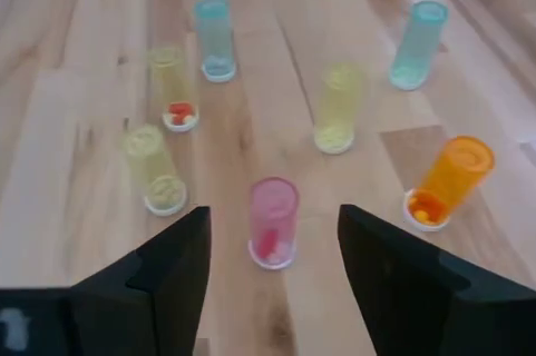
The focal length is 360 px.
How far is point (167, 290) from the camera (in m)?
0.065
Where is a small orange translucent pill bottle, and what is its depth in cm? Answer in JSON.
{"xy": [464, 162], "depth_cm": 16.8}
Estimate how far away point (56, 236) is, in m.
0.219
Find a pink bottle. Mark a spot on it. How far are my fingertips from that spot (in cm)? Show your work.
Where the fingertips would meet: pixel (279, 222), depth ≈ 11.0 cm
Pink bottle: pixel (273, 196), depth ≈ 16.2 cm
Ahead = object depth - fingertip depth = 16.2 - 11.0 = 5.2 cm
Right of the fingertips ≈ 0.2 cm
Down from the fingertips ≈ -0.2 cm
Straight-line distance = √(ahead² + right² + down²) = √(5.2² + 0.2² + (-0.2)²) = 5.2 cm
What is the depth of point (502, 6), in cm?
33.6
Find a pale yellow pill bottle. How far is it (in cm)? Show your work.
Position in the image: (159, 183)
Edges: (136, 179), (172, 163)
Size in the image = √((172 - 136)² + (179 - 163)²) = 39 px
Actual size ≈ 2.2 cm
Distance = focal length × actual size / size in the image = 360 × 2.2 / 39 = 20.3 cm
